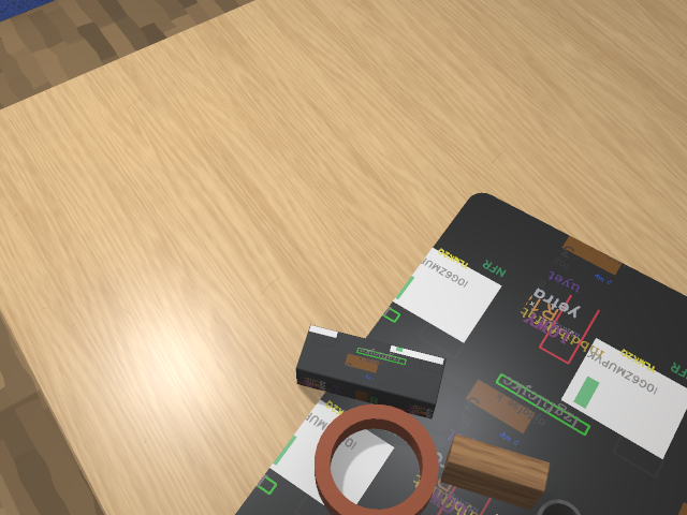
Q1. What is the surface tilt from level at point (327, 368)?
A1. 0 deg

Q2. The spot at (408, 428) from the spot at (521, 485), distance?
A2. 10 cm

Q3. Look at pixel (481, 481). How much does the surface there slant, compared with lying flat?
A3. 90 deg

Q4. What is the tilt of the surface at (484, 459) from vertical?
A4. 90 deg

